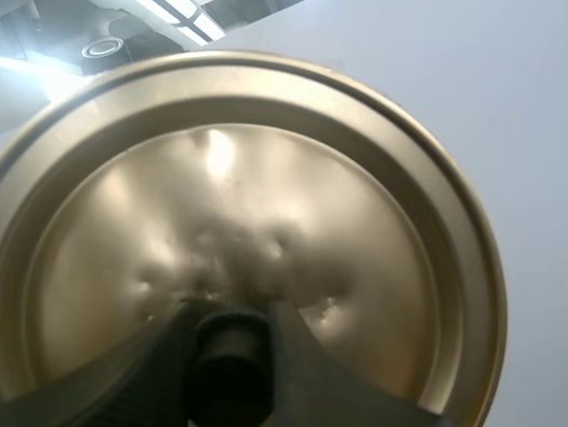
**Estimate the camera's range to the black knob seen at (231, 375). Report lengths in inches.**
4.2

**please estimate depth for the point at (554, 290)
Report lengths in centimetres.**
32.1

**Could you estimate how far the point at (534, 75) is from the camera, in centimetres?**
29.4

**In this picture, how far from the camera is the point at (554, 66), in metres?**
0.292

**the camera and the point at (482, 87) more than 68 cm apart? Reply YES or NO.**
NO

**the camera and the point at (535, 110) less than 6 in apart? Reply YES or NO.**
NO

